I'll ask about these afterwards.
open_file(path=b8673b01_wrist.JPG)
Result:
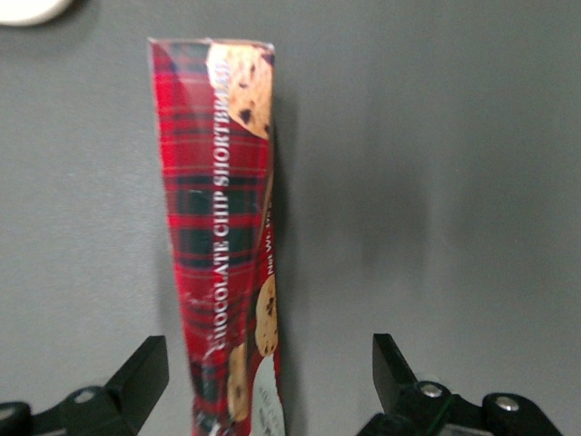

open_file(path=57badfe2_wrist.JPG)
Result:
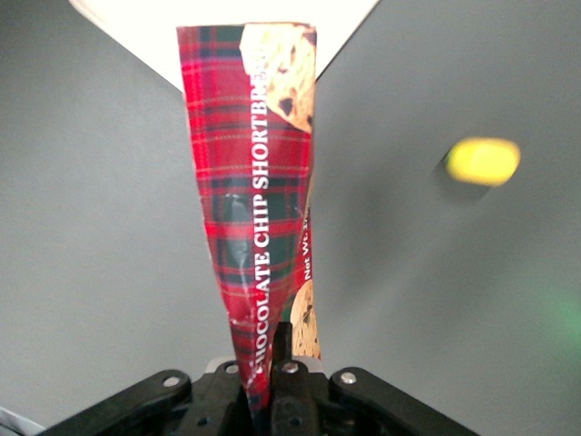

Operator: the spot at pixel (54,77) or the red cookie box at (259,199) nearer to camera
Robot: the red cookie box at (259,199)
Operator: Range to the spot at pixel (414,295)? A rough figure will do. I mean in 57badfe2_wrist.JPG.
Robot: around 48 centimeters
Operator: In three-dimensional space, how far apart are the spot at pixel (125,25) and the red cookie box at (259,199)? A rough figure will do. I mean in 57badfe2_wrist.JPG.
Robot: around 37 centimeters
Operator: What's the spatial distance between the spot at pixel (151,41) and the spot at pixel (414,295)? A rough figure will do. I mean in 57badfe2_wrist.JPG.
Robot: around 45 centimeters
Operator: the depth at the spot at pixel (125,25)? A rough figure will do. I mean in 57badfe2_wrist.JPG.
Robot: around 37 centimeters
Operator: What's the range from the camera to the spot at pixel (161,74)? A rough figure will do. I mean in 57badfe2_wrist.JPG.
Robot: around 39 centimeters
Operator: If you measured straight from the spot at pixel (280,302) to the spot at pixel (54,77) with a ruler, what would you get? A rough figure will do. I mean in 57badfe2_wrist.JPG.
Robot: around 41 centimeters
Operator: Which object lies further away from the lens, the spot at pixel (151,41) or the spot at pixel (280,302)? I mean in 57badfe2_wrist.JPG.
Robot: the spot at pixel (151,41)
